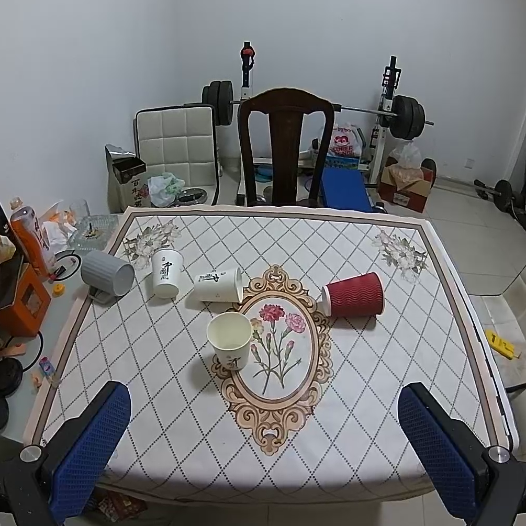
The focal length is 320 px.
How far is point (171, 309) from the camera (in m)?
0.65
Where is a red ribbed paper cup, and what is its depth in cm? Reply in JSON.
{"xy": [357, 297], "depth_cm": 59.3}
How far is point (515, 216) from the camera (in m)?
2.29
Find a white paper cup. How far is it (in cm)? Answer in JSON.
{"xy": [229, 329], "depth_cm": 53.1}
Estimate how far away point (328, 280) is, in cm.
71.0
